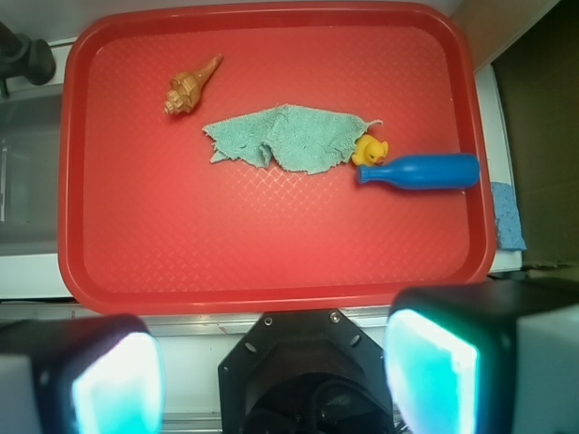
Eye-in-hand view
red tray position in the image:
x=273, y=299
blue bottle position in the image:
x=420, y=172
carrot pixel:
carrot not found
pixel of the yellow duck:
x=371, y=150
